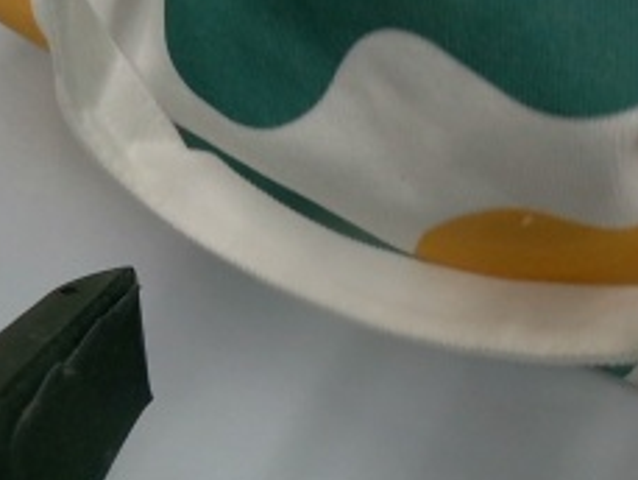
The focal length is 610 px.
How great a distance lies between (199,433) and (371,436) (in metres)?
0.062

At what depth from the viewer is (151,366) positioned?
21.9 cm

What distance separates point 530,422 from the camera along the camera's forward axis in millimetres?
224

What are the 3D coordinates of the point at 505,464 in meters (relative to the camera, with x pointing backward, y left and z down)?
(-0.218, -0.069, 0.083)

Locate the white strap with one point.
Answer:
[307,258]

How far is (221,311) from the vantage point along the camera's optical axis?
0.746 ft

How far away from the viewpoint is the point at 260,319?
0.228m

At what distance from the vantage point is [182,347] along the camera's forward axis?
222 mm

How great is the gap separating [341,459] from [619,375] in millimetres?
114

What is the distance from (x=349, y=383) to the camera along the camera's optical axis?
0.733 feet

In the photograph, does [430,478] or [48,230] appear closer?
[430,478]

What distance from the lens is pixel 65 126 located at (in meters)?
0.253

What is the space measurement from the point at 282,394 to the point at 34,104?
0.517ft

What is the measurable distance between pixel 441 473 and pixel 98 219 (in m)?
0.160

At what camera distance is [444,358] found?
9.08 inches

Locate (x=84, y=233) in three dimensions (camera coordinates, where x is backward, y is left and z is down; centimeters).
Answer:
(-23.5, 8.9, -0.3)
